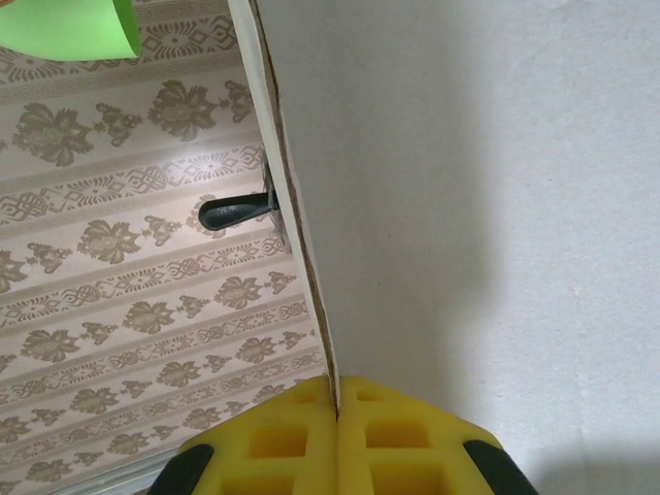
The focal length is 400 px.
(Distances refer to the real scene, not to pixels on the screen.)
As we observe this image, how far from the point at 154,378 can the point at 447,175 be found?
0.698 metres

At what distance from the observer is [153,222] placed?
512 mm

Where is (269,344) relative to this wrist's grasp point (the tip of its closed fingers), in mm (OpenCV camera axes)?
(-113, 137, 619)

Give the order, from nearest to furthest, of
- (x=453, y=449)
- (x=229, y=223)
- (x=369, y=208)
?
(x=453, y=449) → (x=369, y=208) → (x=229, y=223)

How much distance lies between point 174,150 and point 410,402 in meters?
0.462

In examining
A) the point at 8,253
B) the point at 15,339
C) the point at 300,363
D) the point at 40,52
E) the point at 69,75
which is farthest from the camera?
the point at 300,363

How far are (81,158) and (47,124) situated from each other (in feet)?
0.146

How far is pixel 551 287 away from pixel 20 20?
0.339 meters

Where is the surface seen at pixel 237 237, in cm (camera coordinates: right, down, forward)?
(-13.3, -1.3, 56.4)

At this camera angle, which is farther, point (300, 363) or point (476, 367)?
point (300, 363)

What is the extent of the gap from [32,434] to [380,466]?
2.675ft

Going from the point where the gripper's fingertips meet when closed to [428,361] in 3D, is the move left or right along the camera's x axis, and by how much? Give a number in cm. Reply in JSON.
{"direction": "right", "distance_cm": 2.5}

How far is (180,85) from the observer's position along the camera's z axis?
0.431m

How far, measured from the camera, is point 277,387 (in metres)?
0.788

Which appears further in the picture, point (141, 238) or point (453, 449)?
point (141, 238)

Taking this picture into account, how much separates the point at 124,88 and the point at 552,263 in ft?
1.454

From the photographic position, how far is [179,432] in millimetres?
769

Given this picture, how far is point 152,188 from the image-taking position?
0.485 meters

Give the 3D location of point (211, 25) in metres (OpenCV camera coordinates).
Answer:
(-0.124, -0.227, 0.407)

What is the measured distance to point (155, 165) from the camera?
0.471 meters

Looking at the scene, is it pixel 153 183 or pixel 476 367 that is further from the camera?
pixel 153 183

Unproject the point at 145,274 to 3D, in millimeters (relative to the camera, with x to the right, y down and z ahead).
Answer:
(-258, 38, 552)

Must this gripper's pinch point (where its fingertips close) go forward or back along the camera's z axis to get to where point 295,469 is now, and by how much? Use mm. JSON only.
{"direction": "back", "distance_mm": 35}

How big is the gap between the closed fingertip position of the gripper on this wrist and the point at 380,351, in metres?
0.017

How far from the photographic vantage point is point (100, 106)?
0.418 m

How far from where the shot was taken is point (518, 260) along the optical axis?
11.7cm

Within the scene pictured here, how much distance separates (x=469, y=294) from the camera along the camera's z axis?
113 millimetres
